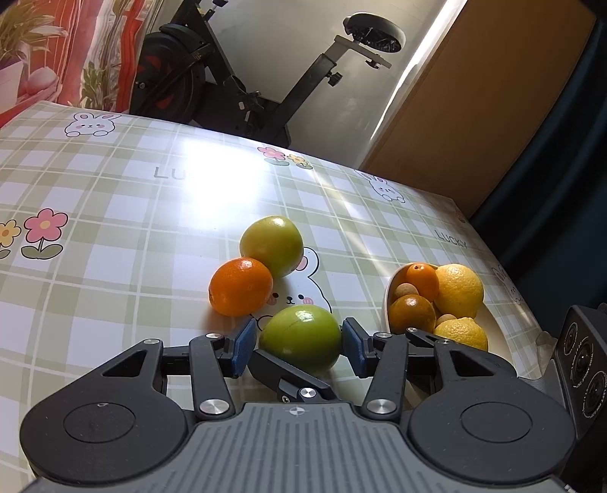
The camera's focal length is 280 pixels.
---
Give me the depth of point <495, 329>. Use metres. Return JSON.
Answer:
{"answer_m": 0.266}
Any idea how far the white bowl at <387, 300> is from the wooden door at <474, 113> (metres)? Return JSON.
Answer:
{"answer_m": 0.549}
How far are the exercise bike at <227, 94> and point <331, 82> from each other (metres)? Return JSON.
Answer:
{"answer_m": 0.332}
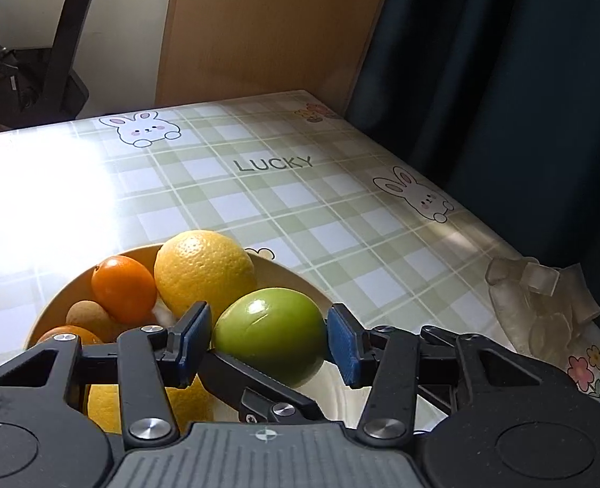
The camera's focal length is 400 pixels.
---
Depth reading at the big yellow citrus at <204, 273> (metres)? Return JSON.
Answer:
{"answer_m": 0.206}
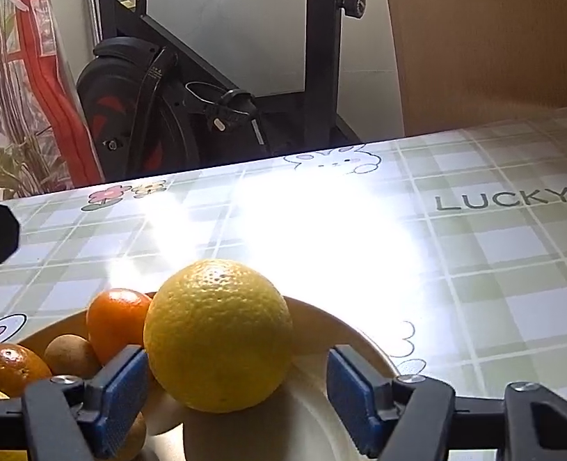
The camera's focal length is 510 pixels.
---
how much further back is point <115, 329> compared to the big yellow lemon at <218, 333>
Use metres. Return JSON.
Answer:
{"answer_m": 0.039}
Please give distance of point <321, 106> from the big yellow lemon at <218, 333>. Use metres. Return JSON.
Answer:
{"answer_m": 0.866}
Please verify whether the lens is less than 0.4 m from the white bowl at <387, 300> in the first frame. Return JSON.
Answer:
{"answer": true}
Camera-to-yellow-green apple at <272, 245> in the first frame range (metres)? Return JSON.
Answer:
{"answer_m": 0.191}
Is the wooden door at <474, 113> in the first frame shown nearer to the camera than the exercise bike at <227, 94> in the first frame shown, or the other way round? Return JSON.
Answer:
{"answer": "wooden door"}
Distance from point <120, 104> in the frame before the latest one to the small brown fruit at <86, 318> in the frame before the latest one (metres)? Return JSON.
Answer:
{"answer_m": 1.235}
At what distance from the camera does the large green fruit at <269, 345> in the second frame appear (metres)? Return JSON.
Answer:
{"answer_m": 0.135}
